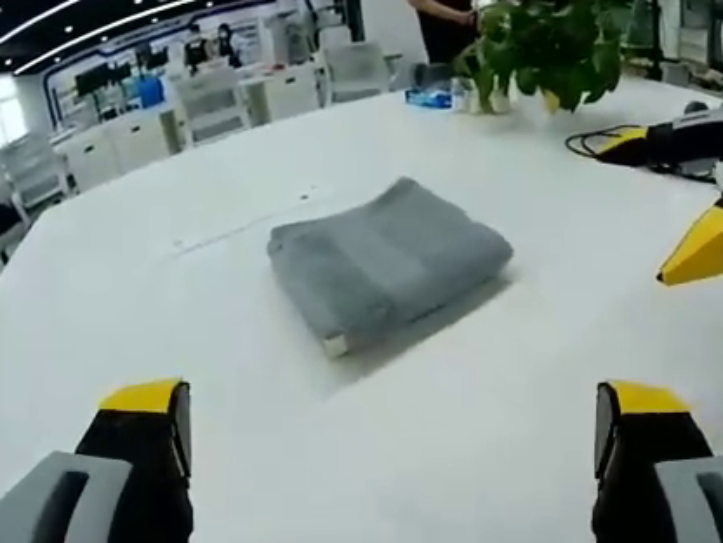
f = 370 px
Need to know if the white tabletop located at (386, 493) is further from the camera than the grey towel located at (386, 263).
No.

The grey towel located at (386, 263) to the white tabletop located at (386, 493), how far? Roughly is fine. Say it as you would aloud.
Eighteen centimetres.

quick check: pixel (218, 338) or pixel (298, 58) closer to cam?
Pixel (218, 338).

